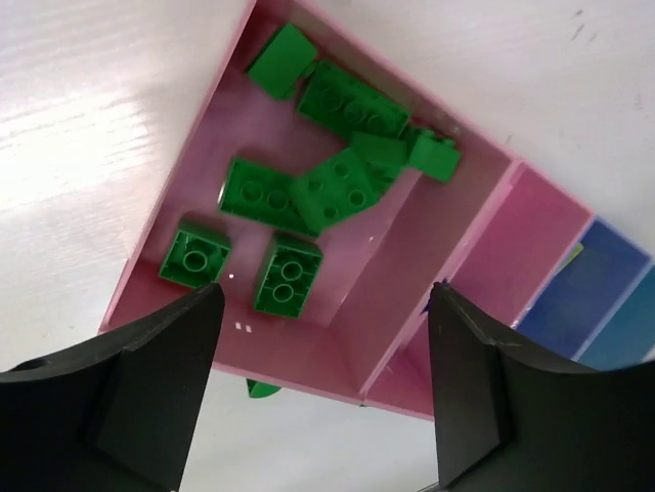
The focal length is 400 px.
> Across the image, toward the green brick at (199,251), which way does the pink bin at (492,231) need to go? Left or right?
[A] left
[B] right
A
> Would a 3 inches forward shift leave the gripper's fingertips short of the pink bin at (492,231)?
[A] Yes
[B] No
A
